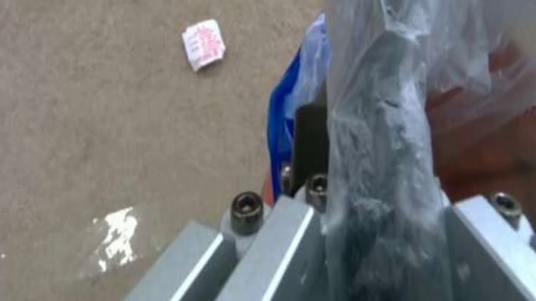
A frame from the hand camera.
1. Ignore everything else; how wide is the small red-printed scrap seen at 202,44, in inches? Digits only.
1.9
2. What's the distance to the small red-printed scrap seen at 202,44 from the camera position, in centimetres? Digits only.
46.5
